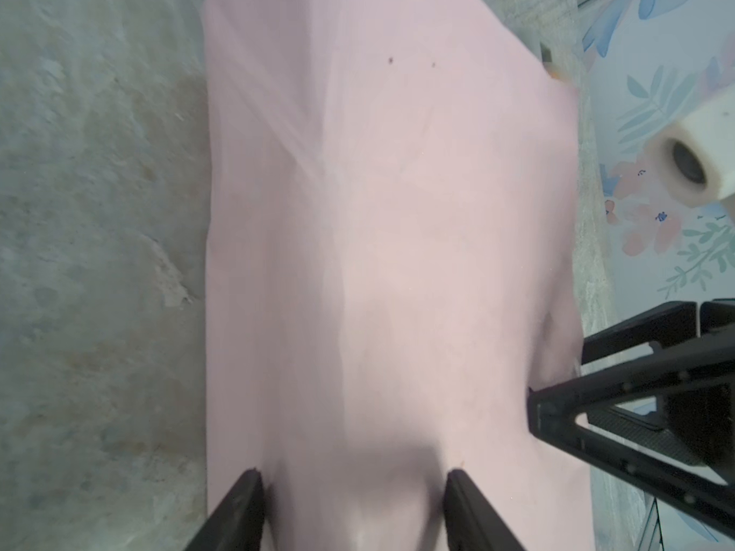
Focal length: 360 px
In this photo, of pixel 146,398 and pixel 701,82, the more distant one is pixel 701,82.
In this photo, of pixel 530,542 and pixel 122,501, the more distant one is pixel 530,542.
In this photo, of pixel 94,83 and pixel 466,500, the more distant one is pixel 94,83.
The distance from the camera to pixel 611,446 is thirteen centimetres.
